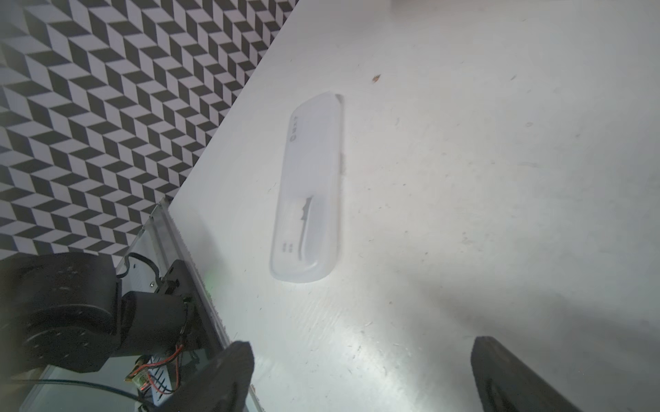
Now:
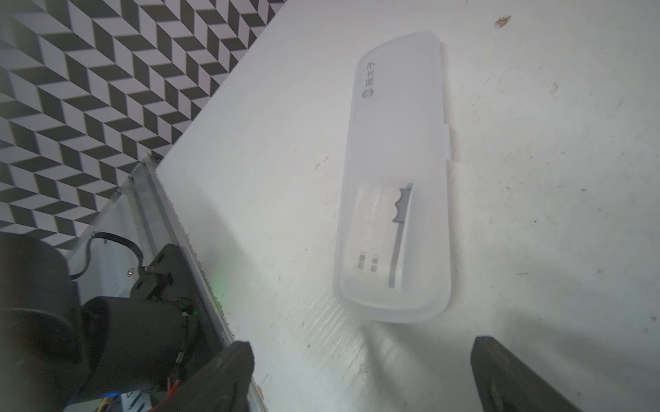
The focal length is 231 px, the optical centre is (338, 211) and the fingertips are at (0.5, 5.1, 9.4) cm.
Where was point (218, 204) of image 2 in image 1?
[209, 225]
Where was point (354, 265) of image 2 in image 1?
[280, 250]
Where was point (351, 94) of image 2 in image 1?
[285, 139]
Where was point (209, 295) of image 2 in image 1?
[203, 290]
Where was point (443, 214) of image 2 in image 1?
[329, 210]
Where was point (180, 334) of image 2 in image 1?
[182, 314]
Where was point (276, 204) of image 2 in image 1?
[243, 220]
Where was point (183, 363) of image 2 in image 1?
[185, 334]
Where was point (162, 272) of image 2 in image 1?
[172, 279]
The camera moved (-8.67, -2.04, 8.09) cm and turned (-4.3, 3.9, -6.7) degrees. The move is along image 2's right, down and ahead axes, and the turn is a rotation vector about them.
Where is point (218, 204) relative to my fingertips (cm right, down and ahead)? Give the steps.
Same point in image 1: (209, 225)
Lens distortion: small
Corrected for the turn = (209, 225) rotated by (4.3, -3.9, 6.7) degrees = (188, 191)
Disparity in x = 188 − 218 = -30 px
Pixels from centre = 188 − 338 = -150 px
Depth = (focal length × move right − pixels from centre × move ahead) / disparity = (231 × (-8.67) − (-150) × 8.09) / (-30) = (-2002.77 − (-1213.5)) / (-30) = -789.27 / (-30) = 26.3 cm
Right of the camera = (x − centre x) × depth / focal length = (218 − 338) × 26.3 / 231 = -13.7 cm
Down from the camera = (y − centre y) × depth / focal length = (204 − 211) × 26.3 / 231 = -0.8 cm
From the fingertips = (right, down, depth) − fingertips = (-13.7, -0.8, 26.3) − (0.5, 5.1, 9.4) = (-14.2, -5.9, 16.9) cm
Would the fingertips close on that exact spot? no
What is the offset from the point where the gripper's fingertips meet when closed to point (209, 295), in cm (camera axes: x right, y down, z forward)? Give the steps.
Same point in image 1: (203, 290)
Lens distortion: small
Corrected for the turn = (203, 290) rotated by (4.3, -3.9, 6.7) degrees = (176, 257)
Disparity in y = 257 − 295 = -38 px
Pixels from centre = 257 − 211 = 46 px
Depth = (focal length × move down − pixels from centre × move ahead) / disparity = (231 × (-2.04) − 46 × 8.09) / (-38) = (-471.24 − 372.14) / (-38) = -843.38 / (-38) = 22.2 cm
Right of the camera ≈ -12.4 cm
Down from the camera ≈ 7.6 cm
From the fingertips = (right, down, depth) − fingertips = (-12.4, 7.6, 22.2) − (0.5, 5.1, 9.4) = (-12.9, 2.5, 12.8) cm
Would the fingertips close on that exact spot? no
